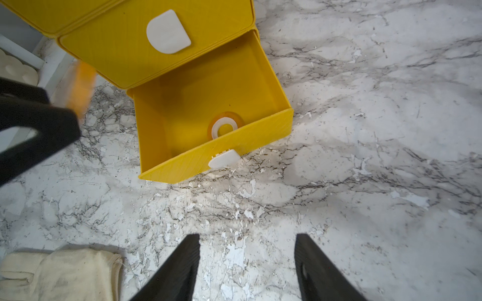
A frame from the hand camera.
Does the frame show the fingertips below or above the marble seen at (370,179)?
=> The fingertips appear below the marble seen at (370,179) in the frame.
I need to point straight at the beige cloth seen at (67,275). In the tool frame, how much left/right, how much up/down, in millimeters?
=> Go 246 millimeters to the left and 165 millimeters down.
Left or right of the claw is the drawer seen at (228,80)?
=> That's left.
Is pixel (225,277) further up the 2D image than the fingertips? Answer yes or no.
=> No.
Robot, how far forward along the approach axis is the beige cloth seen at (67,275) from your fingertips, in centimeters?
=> About 7.3 centimeters along the axis.
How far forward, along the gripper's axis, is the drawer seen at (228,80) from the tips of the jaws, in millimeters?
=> It's 224 millimeters.
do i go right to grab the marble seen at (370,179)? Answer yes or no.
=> yes
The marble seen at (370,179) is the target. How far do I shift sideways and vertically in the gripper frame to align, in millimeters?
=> The sideways and vertical offset from the gripper's axis to the marble seen at (370,179) is 144 millimeters to the right and 26 millimeters down.
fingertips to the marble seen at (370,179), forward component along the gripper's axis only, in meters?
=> 0.095 meters more.
